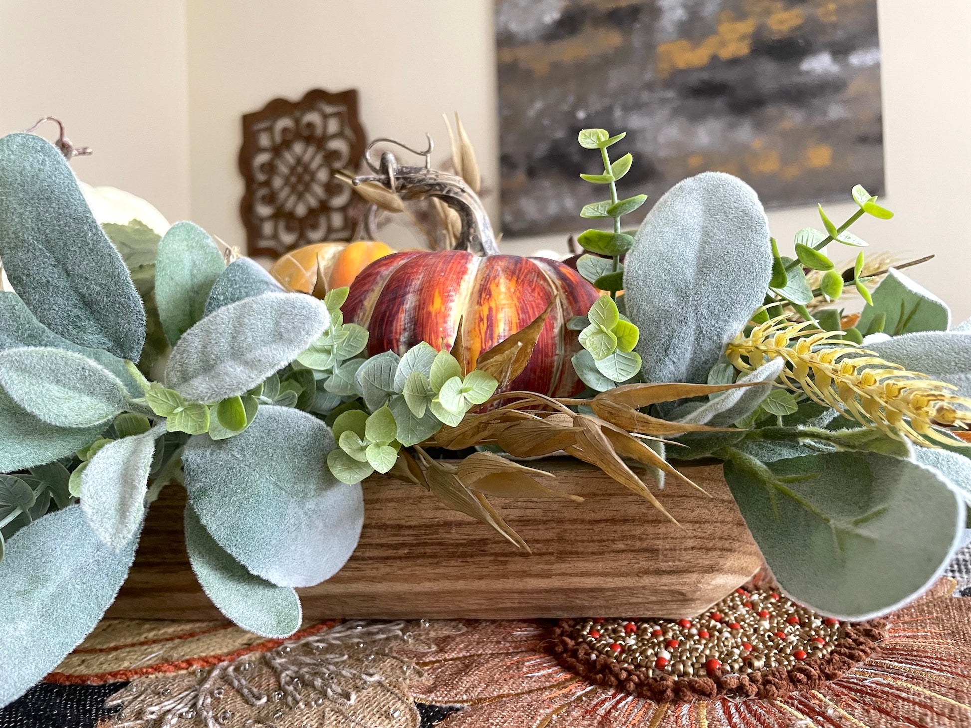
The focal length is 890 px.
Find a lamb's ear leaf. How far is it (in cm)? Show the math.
Position in the image: (850, 528)
Endpoints: (738, 505), (955, 547)
Apparent size = √((955 - 738)² + (547 - 505)²) = 221 px
Real size ≈ 7.2 cm
Depth = focal length · real size / apparent size = 890 · 7.2 / 221 = 29.0 cm
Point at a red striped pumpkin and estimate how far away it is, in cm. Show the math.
Position in the image: (479, 305)
Endpoints: (351, 287), (586, 312)
Apparent size = √((586 - 351)² + (312 - 287)²) = 236 px
Real size ≈ 11.0 cm
Depth = focal length · real size / apparent size = 890 · 11.0 / 236 = 41.5 cm
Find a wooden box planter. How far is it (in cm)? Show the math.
Position in the image: (485, 565)
Endpoints: (131, 575), (753, 541)
Apparent size = √((753 - 131)² + (575 - 541)²) = 623 px
Real size ≈ 27.4 cm
Depth = focal length · real size / apparent size = 890 · 27.4 / 623 = 39.1 cm
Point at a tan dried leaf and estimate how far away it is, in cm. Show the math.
Position in the image: (507, 477)
Endpoints: (458, 466), (583, 499)
Apparent size = √((583 - 458)² + (499 - 466)²) = 129 px
Real size ≈ 4.6 cm
Depth = focal length · real size / apparent size = 890 · 4.6 / 129 = 31.7 cm
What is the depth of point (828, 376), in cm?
30.2
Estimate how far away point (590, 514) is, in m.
0.377
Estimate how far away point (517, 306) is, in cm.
41.2
